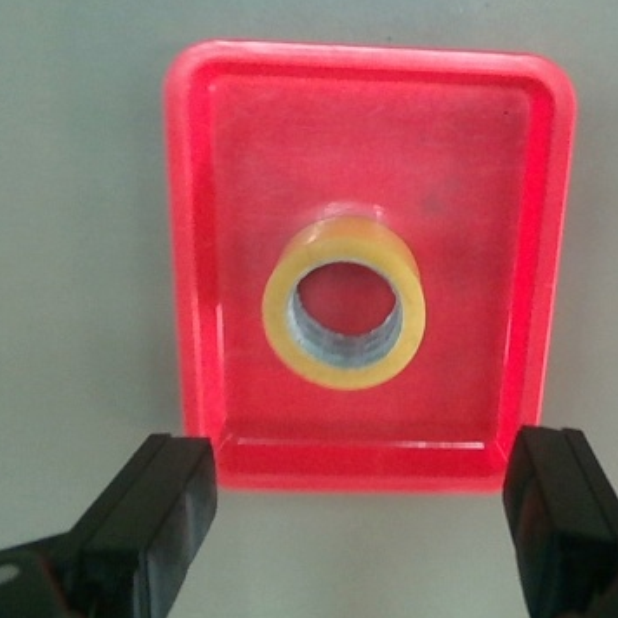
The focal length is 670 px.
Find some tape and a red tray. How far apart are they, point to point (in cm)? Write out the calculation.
Tape: at (328, 358), depth: about 47.5 cm
Red tray: at (441, 146), depth: about 47.0 cm
Difference across the image: about 16.9 cm
Depth difference = 47.5 - 47.0 = 0.5 cm
Straight-line distance = sqrt(difference across the image^2 + depth difference^2) = sqrt(16.9^2 + 0.5^2) = 16.9 cm
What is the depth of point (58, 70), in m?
0.45
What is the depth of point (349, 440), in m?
0.54
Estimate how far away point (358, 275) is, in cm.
49.7
